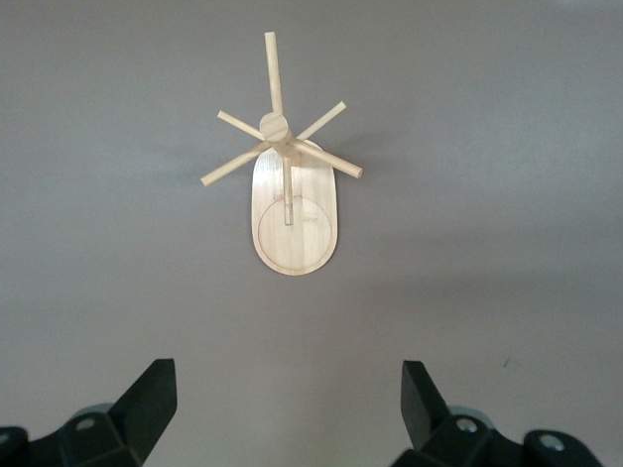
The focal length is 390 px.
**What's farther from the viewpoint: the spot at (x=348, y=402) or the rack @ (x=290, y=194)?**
The spot at (x=348, y=402).

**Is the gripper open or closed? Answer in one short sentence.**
The gripper is open.

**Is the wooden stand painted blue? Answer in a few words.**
No, it's bare, light wood.

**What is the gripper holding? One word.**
Nothing

